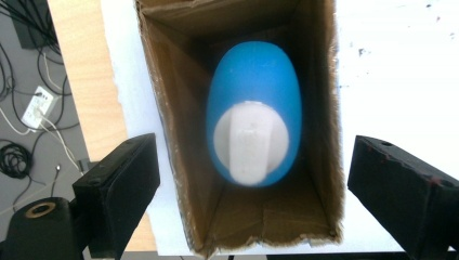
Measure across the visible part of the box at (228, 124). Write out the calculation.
Real size ≈ 9.6 cm
Edges: (165, 128), (336, 119)
Apparent size = √((336 - 165)² + (128 - 119)²) = 171 px
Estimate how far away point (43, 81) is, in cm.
107.4
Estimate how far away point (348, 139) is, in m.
0.281
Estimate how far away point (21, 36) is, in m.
1.033
